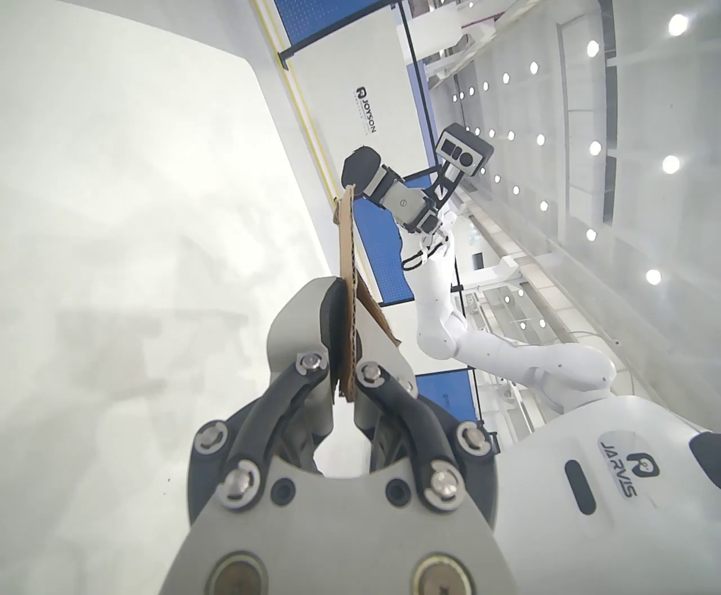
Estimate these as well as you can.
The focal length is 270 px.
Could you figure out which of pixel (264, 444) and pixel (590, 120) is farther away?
pixel (590, 120)
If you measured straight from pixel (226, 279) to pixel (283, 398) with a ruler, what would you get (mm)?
~329 millimeters
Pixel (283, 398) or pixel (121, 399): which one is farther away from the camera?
pixel (121, 399)
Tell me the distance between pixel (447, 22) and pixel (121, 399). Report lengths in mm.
~5296 millimeters
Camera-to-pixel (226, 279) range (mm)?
~367 millimeters
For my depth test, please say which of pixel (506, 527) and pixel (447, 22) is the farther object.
pixel (447, 22)
